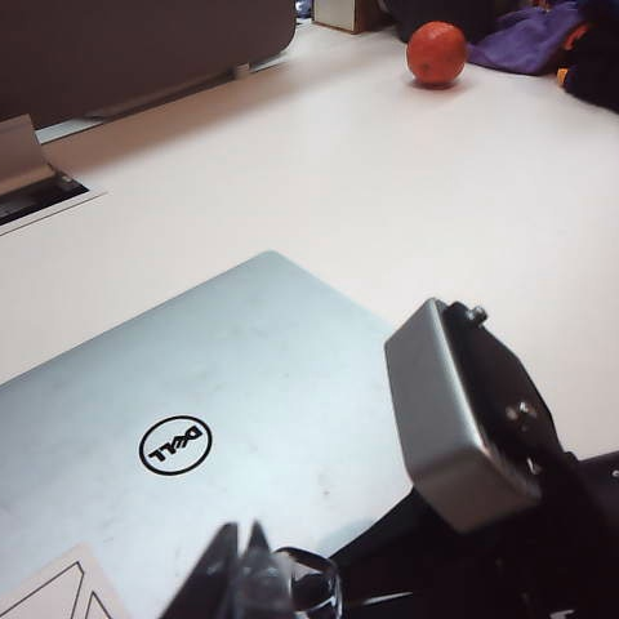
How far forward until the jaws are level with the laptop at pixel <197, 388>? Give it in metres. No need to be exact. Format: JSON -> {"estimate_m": 0.22}
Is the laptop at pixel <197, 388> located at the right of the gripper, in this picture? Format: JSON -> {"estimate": false}
